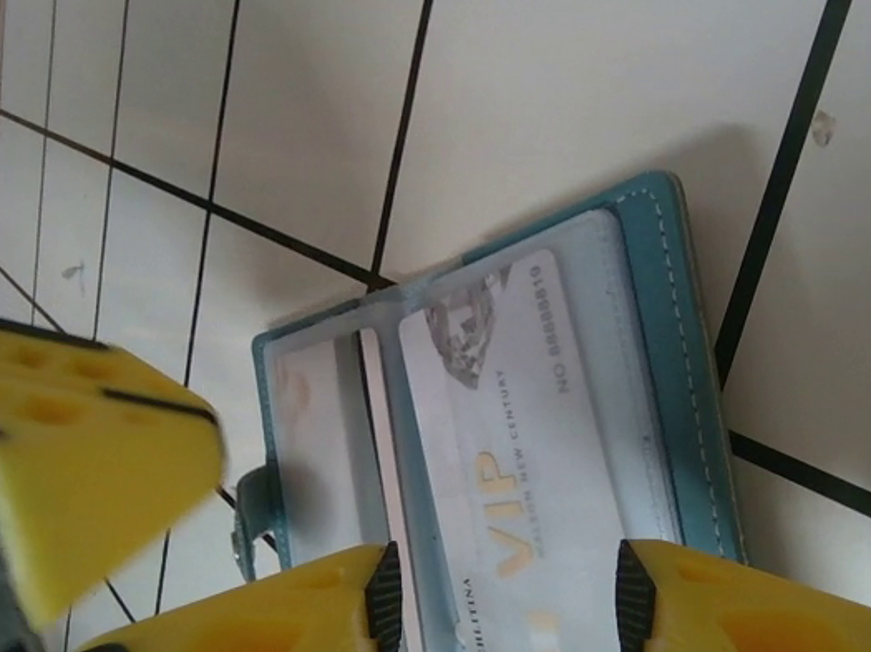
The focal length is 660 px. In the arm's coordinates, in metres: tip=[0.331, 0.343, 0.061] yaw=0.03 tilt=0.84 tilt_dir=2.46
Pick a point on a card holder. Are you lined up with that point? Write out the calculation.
Card holder: pixel (503, 415)
Spot straight below the gripper: (629, 528)
Error right in the picture ~ -0.028 m
Error up in the picture ~ 0.020 m
Picture right, in the arm's axes = (cos(yaw), sin(yaw)) = (cos(0.03), sin(0.03)) = (1.000, 0.030)
Picture up, in the arm's axes = (-sin(yaw), cos(yaw)) = (-0.030, 1.000)
Move = error right * picture right + error up * picture up = -0.028 * (1.000, 0.030) + 0.020 * (-0.030, 1.000) = (-0.029, 0.019) m
New position = tip + move = (0.331, 0.343) + (-0.029, 0.019) = (0.302, 0.362) m
Length of the move = sqrt((-0.029)**2 + 0.019**2) = 0.035 m
Lined up (within 0.02 m)? 0.035 >= 0.02, so no
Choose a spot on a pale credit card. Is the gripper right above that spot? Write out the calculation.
Pale credit card: pixel (521, 486)
Spot straight below the gripper: (629, 528)
Error right in the picture ~ -0.025 m
Error up in the picture ~ 0.005 m
Picture right, in the arm's axes = (cos(yaw), sin(yaw)) = (cos(0.03), sin(0.03)) = (1.000, 0.030)
Picture up, in the arm's axes = (-sin(yaw), cos(yaw)) = (-0.030, 1.000)
Move = error right * picture right + error up * picture up = -0.025 * (1.000, 0.030) + 0.005 * (-0.030, 1.000) = (-0.025, 0.004) m
New position = tip + move = (0.331, 0.343) + (-0.025, 0.004) = (0.306, 0.347) m
Length of the move = sqrt((-0.025)**2 + 0.004**2) = 0.025 m
Lined up (within 0.02 m)? 0.025 >= 0.02, so no
